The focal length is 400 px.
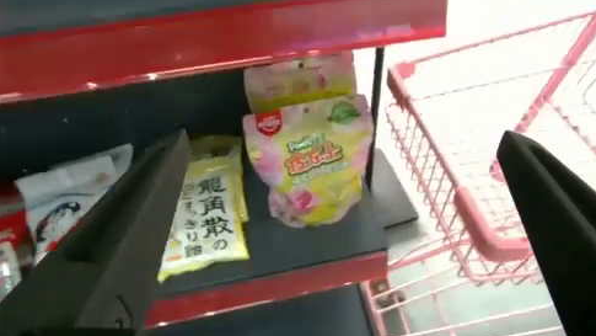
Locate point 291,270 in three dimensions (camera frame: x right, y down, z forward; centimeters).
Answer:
(-0.8, 14.7, 58.9)

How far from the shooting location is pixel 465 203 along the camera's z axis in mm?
403

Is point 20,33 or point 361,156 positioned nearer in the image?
point 20,33

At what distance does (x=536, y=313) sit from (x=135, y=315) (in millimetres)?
1194

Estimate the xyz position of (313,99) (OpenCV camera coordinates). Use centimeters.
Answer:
(2.5, -10.4, 61.3)

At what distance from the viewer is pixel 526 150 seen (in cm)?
10.8

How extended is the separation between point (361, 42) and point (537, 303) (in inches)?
41.54

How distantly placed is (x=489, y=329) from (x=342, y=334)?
1.316ft

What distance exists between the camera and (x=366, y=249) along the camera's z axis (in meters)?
0.60

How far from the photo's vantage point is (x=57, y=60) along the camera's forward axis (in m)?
0.26

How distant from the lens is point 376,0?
0.908 ft

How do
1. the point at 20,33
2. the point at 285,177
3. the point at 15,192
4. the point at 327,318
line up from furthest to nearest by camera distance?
the point at 327,318, the point at 15,192, the point at 285,177, the point at 20,33

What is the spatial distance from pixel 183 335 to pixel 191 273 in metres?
0.41

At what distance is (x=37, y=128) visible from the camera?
67.0 cm

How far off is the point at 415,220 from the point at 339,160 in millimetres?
708

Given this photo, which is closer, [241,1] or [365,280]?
[241,1]

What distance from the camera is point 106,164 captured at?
0.66m

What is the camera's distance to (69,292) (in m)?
0.07

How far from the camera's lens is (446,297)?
105.6 centimetres

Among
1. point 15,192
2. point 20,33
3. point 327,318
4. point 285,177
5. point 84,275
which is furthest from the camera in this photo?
point 327,318

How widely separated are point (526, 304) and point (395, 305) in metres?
0.38

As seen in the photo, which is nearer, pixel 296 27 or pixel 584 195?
pixel 584 195

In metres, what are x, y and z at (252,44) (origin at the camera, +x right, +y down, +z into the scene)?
(-0.031, -0.085, 0.278)
